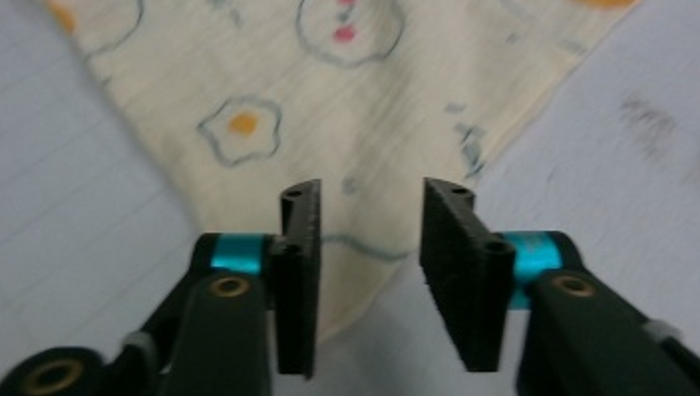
Nearer to camera: point (514,44), or point (144,355)?
Options: point (144,355) | point (514,44)
-> point (144,355)
How far back from the lens is point (301,351)?
Options: 52mm | 73mm
-> 73mm
Which of these two is further from the camera: point (494,347), point (289,88)?
Options: point (289,88) | point (494,347)
-> point (289,88)
Which is at less depth: point (647,10) or point (66,335)?
Options: point (647,10) | point (66,335)
-> point (66,335)
